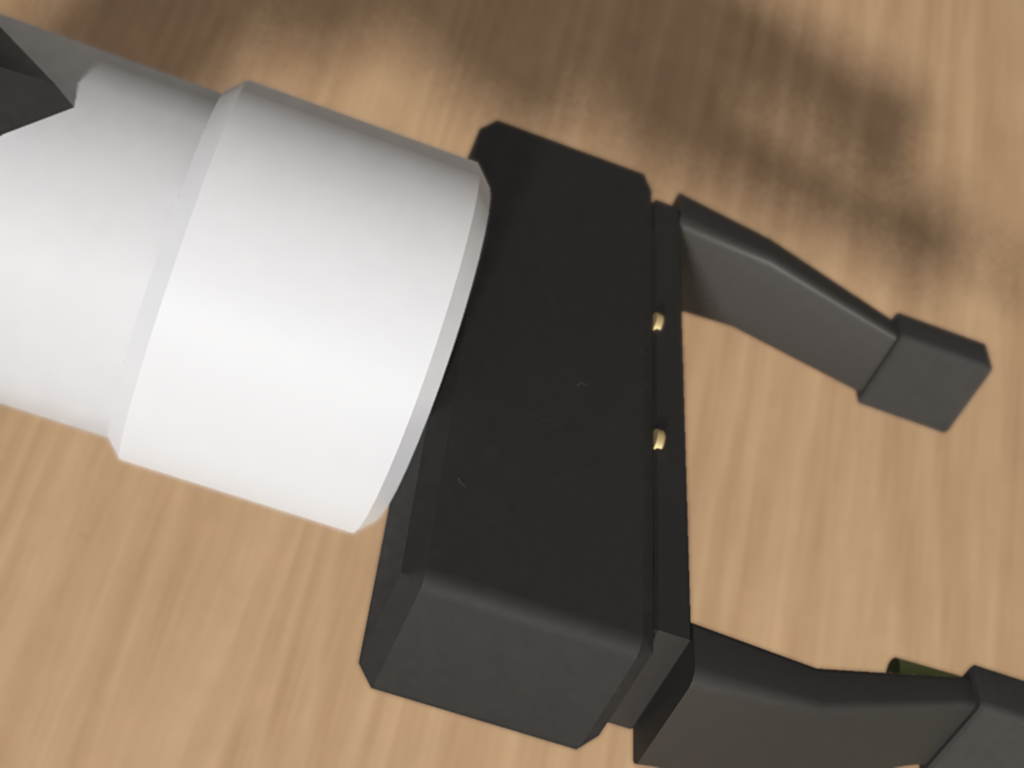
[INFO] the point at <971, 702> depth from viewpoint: 24.6 cm
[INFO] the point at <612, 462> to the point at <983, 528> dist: 25.1 cm
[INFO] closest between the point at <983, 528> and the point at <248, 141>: the point at <248, 141>
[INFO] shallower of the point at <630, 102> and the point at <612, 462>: the point at <612, 462>
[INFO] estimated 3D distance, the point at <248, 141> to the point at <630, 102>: 33.4 cm
